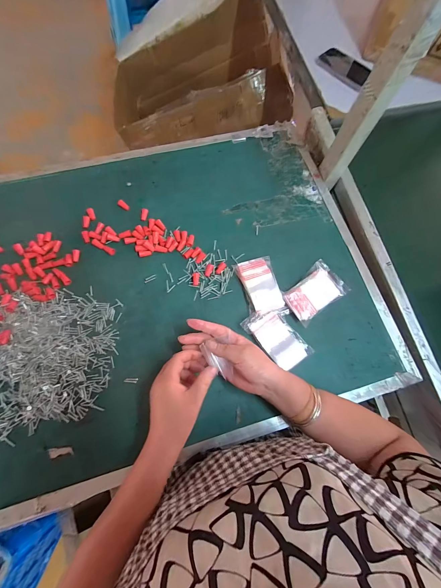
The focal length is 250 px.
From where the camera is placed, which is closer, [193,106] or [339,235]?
[339,235]

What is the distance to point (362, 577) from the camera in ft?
0.549

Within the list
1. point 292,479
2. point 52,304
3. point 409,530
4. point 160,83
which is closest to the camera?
point 409,530

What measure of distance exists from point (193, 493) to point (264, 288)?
11.84 inches

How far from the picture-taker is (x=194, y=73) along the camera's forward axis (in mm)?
1147

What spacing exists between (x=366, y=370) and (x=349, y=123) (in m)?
0.423

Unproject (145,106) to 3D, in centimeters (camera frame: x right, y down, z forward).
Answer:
(-36.0, -89.5, 121.4)

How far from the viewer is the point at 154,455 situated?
12.27 inches

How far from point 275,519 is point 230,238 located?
1.351ft

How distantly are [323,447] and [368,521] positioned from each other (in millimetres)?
84

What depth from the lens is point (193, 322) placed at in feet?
1.247

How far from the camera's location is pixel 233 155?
561 mm

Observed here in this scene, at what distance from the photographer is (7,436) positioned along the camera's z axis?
38.2 cm

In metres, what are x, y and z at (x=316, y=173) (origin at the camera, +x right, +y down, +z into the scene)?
(0.208, -0.261, 0.551)

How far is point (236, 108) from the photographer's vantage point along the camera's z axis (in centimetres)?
90.7

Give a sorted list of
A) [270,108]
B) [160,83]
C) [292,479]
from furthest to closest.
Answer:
[160,83], [270,108], [292,479]

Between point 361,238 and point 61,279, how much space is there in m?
0.574

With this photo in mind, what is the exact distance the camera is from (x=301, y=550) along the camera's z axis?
189mm

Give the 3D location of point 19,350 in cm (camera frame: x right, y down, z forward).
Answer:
(-32.2, 9.1, 40.8)

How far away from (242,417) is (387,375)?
0.257 m

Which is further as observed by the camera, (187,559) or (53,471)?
(53,471)

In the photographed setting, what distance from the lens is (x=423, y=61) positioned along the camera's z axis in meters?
0.668
